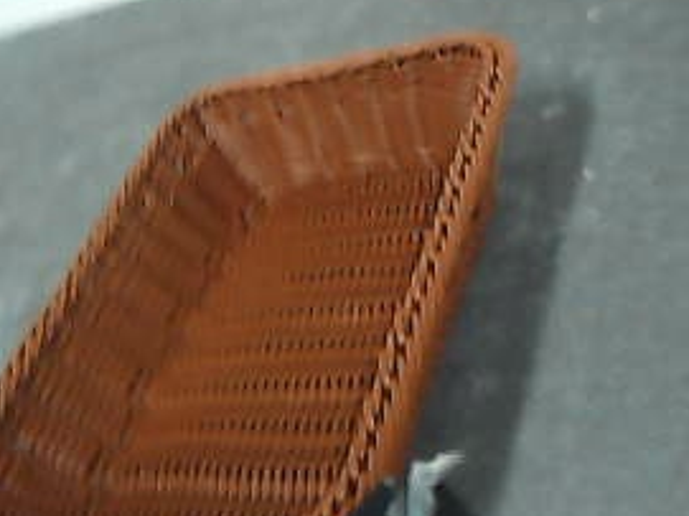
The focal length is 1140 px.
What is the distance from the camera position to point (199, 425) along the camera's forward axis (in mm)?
501

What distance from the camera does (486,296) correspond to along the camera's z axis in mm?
492

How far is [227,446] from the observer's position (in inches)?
19.06

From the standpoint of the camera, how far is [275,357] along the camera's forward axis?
514 millimetres

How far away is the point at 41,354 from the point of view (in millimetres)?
493

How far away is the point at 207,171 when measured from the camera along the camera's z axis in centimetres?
59.2

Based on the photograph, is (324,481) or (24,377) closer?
(324,481)

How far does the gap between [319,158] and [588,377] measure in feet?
0.703

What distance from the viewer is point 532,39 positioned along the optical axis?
0.625m

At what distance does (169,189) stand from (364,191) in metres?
0.096

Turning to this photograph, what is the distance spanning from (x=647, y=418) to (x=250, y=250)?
0.243 m

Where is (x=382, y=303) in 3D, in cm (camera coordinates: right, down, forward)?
(1.7, 2.0, 50.7)

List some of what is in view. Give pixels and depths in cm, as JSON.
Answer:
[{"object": "brown wicker basket", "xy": [240, 329], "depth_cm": 53.9}]

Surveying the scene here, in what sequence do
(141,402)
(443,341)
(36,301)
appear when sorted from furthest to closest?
1. (36,301)
2. (141,402)
3. (443,341)

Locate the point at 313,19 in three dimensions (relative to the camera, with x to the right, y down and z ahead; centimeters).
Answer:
(-1.9, -15.5, 75.0)

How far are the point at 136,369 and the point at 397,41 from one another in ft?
0.881

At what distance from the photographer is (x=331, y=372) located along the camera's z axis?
0.490 m

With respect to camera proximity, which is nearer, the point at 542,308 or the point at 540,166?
the point at 542,308
